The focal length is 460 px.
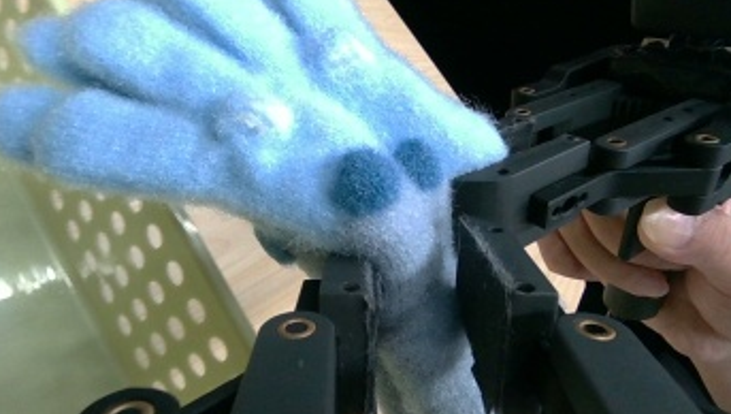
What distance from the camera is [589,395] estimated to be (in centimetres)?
4.7

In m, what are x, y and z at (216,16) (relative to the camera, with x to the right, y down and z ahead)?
(-0.027, -0.034, 0.084)

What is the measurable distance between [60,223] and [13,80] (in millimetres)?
63

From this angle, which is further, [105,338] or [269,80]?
[105,338]

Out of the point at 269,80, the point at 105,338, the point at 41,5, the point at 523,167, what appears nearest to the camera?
the point at 269,80

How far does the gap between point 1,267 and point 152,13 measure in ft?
0.531

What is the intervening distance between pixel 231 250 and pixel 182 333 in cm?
10.0

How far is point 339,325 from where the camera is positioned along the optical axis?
0.216 feet

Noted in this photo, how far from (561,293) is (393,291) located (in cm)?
50.5

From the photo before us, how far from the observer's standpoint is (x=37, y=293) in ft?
0.624

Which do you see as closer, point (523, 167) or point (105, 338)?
point (523, 167)

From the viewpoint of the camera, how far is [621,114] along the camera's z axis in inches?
6.53

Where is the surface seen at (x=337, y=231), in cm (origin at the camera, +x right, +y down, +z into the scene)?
(-0.5, 0.4, 7.8)

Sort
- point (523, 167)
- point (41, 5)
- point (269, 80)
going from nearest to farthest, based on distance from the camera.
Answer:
point (269, 80) < point (523, 167) < point (41, 5)

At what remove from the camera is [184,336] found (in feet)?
0.545

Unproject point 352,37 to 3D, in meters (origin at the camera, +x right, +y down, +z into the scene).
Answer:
(-0.002, -0.033, 0.092)

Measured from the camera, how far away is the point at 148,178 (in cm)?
7.6

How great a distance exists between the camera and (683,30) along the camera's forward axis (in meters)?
0.160

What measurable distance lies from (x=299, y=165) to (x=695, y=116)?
0.122 meters

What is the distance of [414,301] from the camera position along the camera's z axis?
81 mm

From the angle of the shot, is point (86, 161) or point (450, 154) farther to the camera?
point (450, 154)

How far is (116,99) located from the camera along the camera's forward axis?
0.081m
